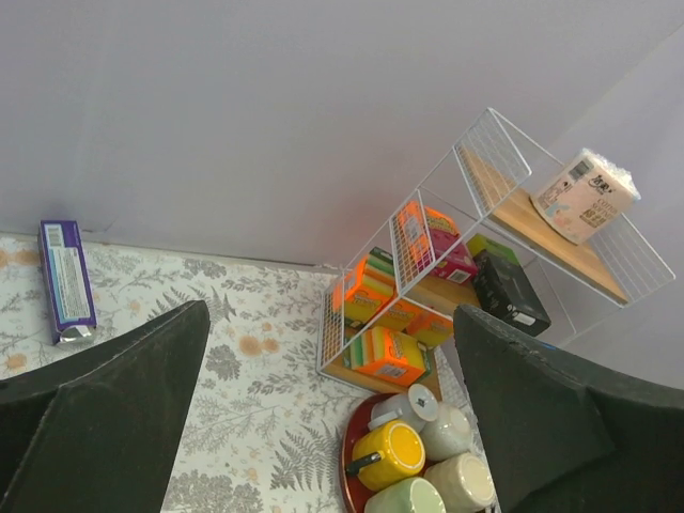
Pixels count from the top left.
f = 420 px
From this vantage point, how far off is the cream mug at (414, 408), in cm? 68.8 cm
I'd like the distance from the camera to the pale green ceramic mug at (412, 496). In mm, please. 575 mm
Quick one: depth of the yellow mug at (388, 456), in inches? 24.3 in
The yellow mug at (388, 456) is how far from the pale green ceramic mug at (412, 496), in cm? 6.1 cm
